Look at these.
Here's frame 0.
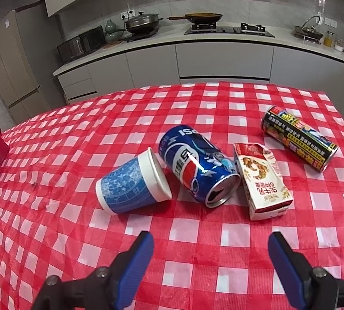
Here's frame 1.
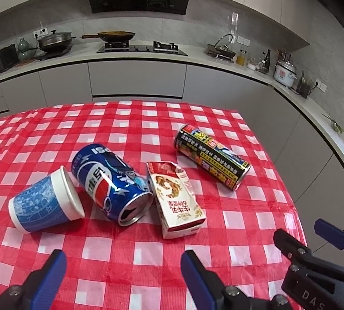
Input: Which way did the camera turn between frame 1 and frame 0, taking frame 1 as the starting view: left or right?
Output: Left
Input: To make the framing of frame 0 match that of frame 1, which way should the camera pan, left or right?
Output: Right
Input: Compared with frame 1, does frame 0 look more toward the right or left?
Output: Left
